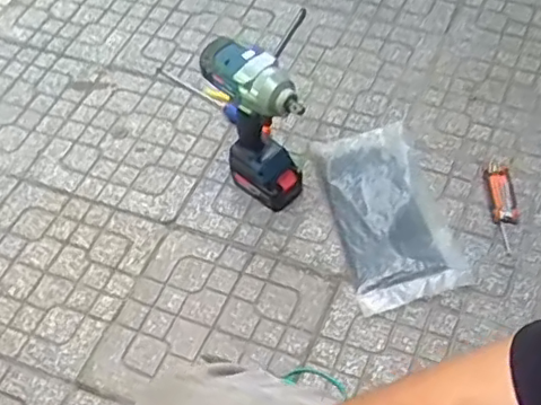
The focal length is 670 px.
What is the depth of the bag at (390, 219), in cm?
108.7
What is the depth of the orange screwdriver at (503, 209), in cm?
107.7
